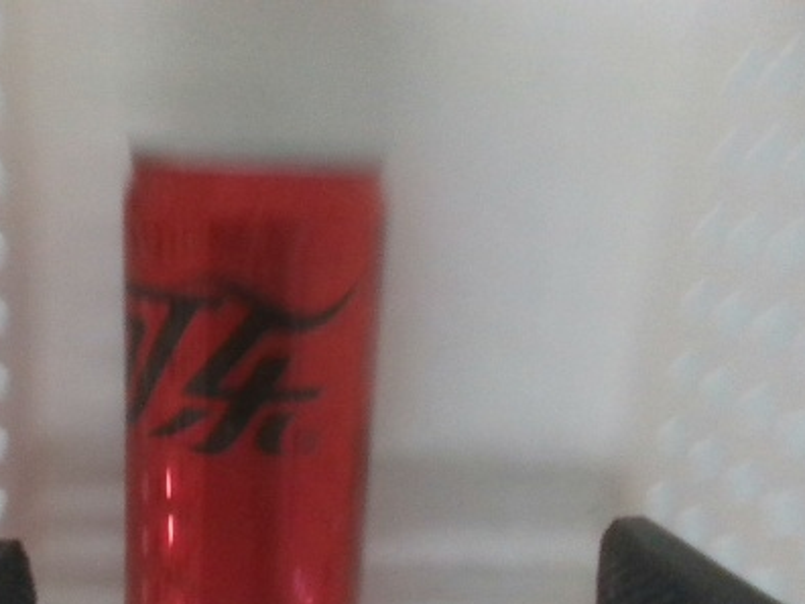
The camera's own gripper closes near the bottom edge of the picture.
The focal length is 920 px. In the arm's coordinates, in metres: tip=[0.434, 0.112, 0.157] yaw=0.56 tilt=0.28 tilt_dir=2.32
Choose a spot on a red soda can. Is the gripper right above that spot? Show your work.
Red soda can: at (251, 438)
Going straight down, the gripper lands at: (341, 483)
Offset right in the picture: about -0.016 m
Offset up in the picture: about 0.012 m
Picture right, in the arm's axes = (cos(yaw), sin(yaw)) = (cos(0.56), sin(0.56)) = (0.847, 0.531)
Picture up, in the arm's axes = (-sin(yaw), cos(yaw)) = (-0.531, 0.847)
Move = offset right * picture right + offset up * picture up = -0.016 * (0.847, 0.531) + 0.012 * (-0.531, 0.847) = (-0.020, 0.002) m
New position = tip + move = (0.434, 0.112) + (-0.020, 0.002) = (0.414, 0.114) m
Distance to move = sqrt((-0.020)^2 + 0.002^2) = 0.02010 m
Lined up (within 0.02 m)? 0.02010 >= 0.02, so no
